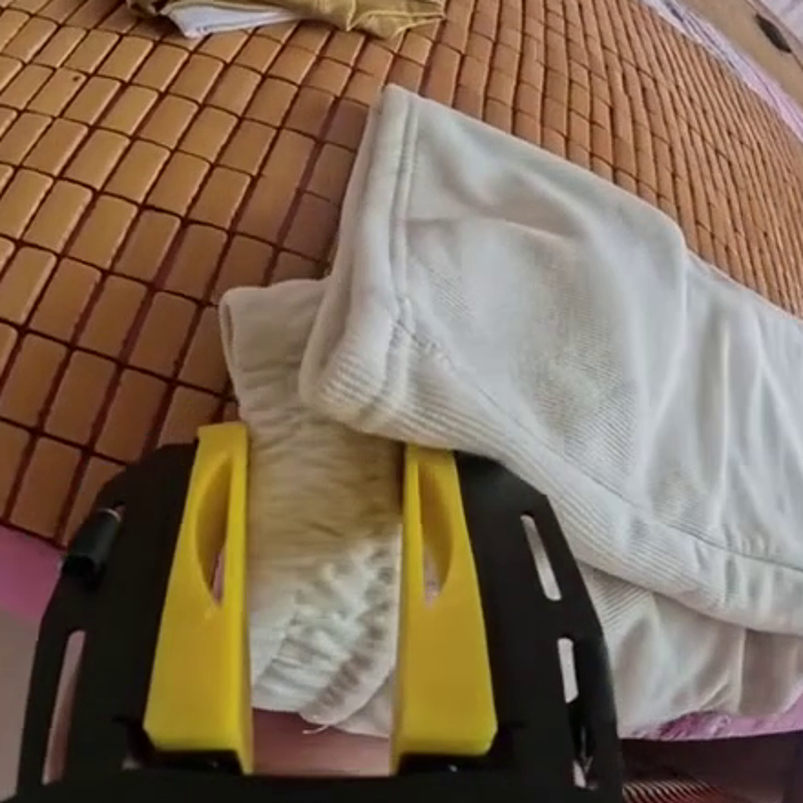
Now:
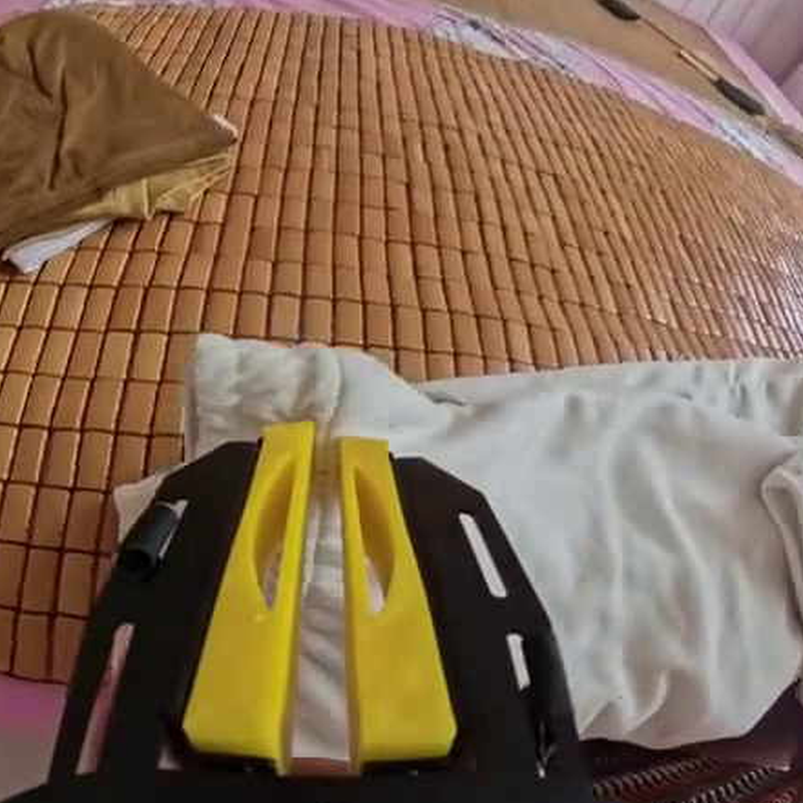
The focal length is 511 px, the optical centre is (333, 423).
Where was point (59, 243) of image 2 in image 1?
[234, 18]
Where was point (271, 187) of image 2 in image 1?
[478, 52]
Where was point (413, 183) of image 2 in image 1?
[615, 108]
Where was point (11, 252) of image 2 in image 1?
[174, 8]
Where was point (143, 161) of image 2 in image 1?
out of view
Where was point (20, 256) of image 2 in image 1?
[185, 15]
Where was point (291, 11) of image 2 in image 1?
out of view
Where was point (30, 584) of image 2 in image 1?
[113, 419]
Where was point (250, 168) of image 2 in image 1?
[457, 27]
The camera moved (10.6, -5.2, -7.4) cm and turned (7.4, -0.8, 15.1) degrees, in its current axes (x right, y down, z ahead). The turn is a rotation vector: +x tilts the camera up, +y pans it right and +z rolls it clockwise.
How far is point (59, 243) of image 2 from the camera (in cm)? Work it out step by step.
Match in image 1: (234, 18)
Lens distortion: too large to triangulate
Depth by eye ~ 37.1 cm
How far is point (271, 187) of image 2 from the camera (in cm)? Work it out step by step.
Match in image 1: (478, 52)
Lens distortion: too large to triangulate
Depth by eye ~ 45.2 cm
